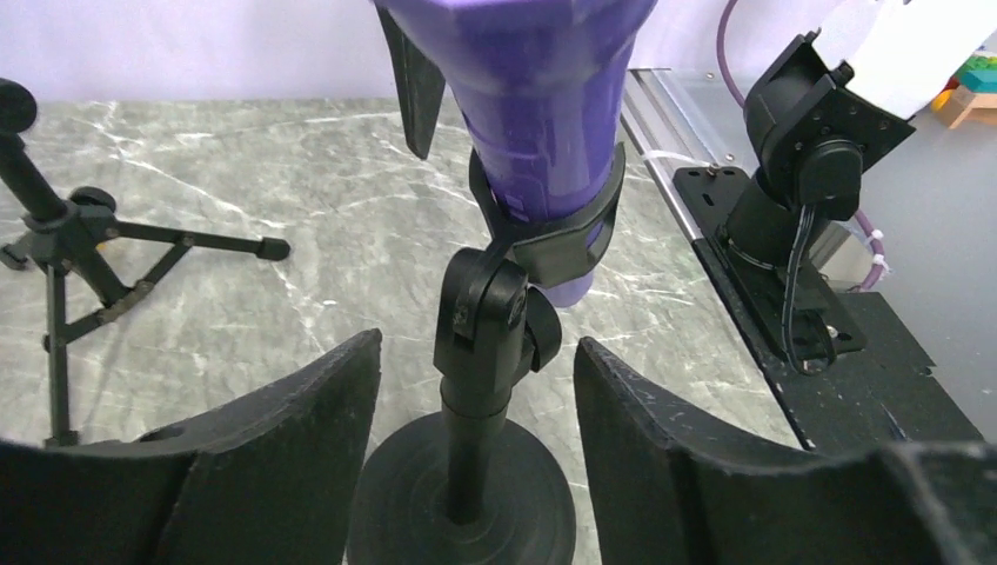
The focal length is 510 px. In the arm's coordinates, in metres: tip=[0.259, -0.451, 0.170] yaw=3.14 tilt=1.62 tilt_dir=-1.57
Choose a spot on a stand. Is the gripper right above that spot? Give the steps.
Stand: at (71, 224)
Going straight down, the gripper lands at: (476, 345)
Offset right in the picture ≈ -0.208 m
Offset up in the picture ≈ 0.107 m
Picture right, in the arm's axes = (cos(yaw), sin(yaw)) = (cos(3.14), sin(3.14)) = (-1.000, 0.002)
Picture up, in the arm's axes = (-sin(yaw), cos(yaw)) = (-0.002, -1.000)
Move = offset right · picture right + offset up · picture up = -0.208 · (-1.000, 0.002) + 0.107 · (-0.002, -1.000) = (0.208, -0.107) m
Target = tip + move = (0.259, -0.451) + (0.208, -0.107) = (0.467, -0.558) m
Distance to move = √(0.208² + (-0.107)²) = 0.234 m
Lined up (within 0.02 m)? 0.234 ≥ 0.02, so no
